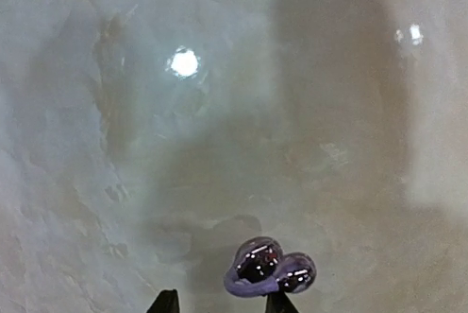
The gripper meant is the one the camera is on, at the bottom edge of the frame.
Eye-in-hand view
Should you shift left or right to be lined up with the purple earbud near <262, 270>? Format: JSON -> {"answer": "right"}
